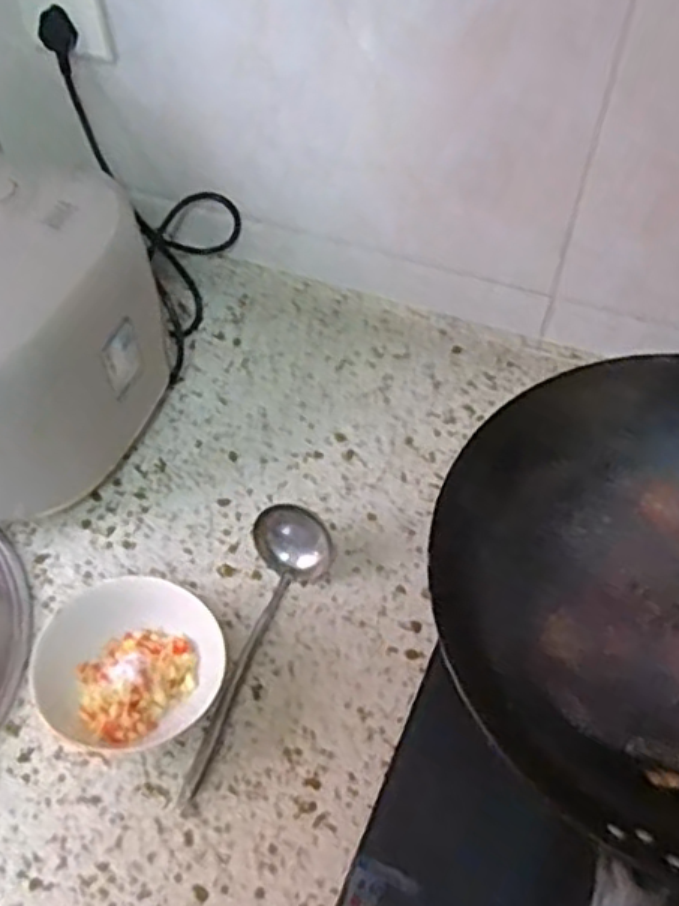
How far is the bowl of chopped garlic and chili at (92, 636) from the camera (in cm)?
64.3
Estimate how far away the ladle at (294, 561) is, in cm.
65.0
